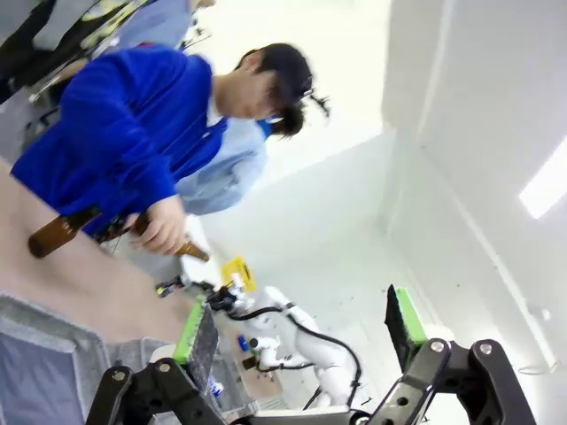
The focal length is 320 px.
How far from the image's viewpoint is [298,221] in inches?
129.75

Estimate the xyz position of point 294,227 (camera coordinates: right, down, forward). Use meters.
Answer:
(0.104, 0.109, 3.370)

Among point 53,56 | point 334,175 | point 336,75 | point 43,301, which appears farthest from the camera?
point 334,175

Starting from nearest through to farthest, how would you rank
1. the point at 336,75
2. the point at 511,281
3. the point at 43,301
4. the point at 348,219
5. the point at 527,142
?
1. the point at 43,301
2. the point at 527,142
3. the point at 511,281
4. the point at 336,75
5. the point at 348,219

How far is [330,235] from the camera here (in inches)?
149.00

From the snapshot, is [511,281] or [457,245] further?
[457,245]

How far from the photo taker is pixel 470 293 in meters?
2.461

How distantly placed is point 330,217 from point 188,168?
2653mm

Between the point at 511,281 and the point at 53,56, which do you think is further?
the point at 511,281

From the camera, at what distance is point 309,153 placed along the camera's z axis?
2.537m

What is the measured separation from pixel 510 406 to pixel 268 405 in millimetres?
2463

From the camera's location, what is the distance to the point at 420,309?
136.61 inches

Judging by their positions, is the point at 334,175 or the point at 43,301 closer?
the point at 43,301

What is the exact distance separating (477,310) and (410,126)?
1716 mm

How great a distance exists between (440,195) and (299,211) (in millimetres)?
1355

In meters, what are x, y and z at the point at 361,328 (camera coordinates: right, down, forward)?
(0.917, 1.326, 3.631)

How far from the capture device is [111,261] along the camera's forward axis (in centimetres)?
83.9

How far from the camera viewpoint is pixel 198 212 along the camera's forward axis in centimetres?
140.8

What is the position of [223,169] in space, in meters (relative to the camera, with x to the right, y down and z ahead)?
(-0.279, -0.220, 1.442)

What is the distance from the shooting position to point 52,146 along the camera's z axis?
644 millimetres

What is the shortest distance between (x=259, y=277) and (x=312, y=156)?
2117 mm

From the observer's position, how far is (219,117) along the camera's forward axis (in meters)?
0.836

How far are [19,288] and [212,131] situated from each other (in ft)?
2.060
